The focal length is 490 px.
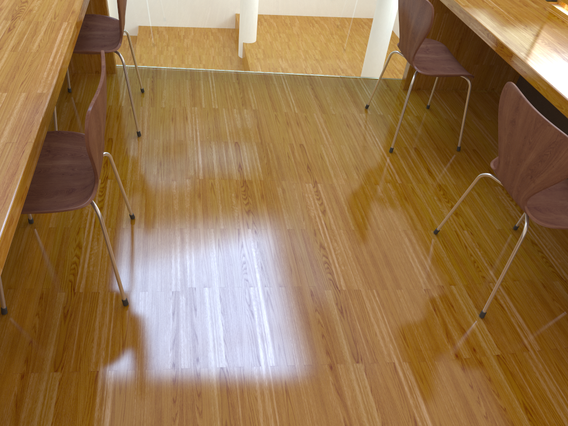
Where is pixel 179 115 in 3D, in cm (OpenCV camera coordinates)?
(-52, -49, 246)

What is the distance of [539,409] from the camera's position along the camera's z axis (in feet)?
4.81

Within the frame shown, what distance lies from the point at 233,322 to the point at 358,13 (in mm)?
1904

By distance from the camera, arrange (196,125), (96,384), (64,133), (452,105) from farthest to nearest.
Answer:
(452,105) > (196,125) > (64,133) > (96,384)

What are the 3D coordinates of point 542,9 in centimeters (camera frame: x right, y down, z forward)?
(123, -97, 234)

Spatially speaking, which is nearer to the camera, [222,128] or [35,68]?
[35,68]

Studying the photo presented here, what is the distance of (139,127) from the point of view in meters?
2.34

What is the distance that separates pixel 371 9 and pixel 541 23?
0.87m

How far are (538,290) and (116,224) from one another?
5.23ft

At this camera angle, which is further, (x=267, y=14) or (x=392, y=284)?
(x=267, y=14)

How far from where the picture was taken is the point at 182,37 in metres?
2.69

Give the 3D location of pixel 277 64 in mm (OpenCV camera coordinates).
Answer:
(-40, -861, 2845)

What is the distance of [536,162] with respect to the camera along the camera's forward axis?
141cm

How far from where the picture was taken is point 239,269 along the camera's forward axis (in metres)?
1.75

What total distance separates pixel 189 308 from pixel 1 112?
787 millimetres

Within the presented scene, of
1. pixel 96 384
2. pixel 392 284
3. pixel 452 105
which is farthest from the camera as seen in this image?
pixel 452 105

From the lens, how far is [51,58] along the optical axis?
1515 mm

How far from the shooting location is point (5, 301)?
5.12 feet

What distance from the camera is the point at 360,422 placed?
1380 mm

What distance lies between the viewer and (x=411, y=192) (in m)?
2.18

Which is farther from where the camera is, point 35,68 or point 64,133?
point 64,133

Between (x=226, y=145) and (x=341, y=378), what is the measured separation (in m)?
1.25

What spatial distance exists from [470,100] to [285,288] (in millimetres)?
1852
